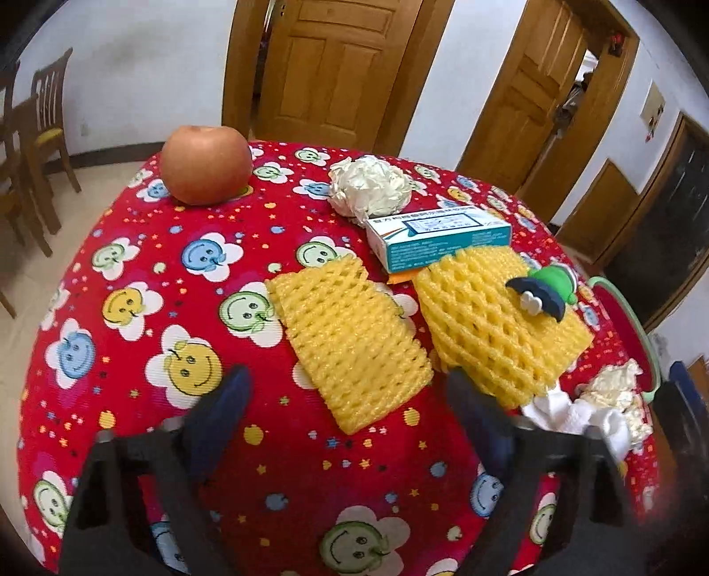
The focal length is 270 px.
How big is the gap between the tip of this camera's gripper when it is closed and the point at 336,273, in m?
0.047

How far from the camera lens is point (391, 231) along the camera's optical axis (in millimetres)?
159

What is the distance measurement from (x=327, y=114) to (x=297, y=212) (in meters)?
1.563

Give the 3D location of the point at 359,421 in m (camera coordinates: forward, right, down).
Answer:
(0.099, 0.003, 0.051)

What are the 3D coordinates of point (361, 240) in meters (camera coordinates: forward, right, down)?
(0.193, 0.008, -0.038)

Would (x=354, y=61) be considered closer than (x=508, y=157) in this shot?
Yes

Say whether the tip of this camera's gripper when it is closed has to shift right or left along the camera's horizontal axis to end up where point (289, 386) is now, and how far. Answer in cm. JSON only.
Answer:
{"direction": "left", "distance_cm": 2.7}

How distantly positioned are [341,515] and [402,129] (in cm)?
151.6

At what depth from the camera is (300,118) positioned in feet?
4.640

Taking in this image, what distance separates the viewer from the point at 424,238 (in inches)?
5.78

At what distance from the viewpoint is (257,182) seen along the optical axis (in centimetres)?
21.7

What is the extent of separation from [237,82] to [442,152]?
1.168 meters

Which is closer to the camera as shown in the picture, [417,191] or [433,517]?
[433,517]

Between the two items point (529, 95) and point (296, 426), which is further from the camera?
point (529, 95)

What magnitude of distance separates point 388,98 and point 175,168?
5.000ft

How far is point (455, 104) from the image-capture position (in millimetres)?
1092

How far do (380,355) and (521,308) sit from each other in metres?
0.066

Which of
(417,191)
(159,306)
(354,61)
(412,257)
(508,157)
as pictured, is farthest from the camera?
(508,157)

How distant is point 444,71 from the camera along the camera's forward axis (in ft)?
3.109

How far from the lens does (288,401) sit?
0.111m

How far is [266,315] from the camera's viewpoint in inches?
5.27

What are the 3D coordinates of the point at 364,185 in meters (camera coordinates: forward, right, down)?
(0.173, 0.009, -0.072)

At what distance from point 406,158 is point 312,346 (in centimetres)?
150.9

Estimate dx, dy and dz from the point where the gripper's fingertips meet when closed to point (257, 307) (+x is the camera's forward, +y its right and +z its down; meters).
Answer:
(0.005, -0.048, -0.027)

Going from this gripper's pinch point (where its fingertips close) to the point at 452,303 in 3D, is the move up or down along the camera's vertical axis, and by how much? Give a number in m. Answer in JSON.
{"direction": "up", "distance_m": 0.030}

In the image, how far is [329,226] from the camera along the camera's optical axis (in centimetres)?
19.4

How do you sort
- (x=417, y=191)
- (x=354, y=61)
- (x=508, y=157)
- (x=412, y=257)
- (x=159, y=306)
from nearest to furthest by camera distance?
(x=159, y=306) < (x=412, y=257) < (x=417, y=191) < (x=354, y=61) < (x=508, y=157)
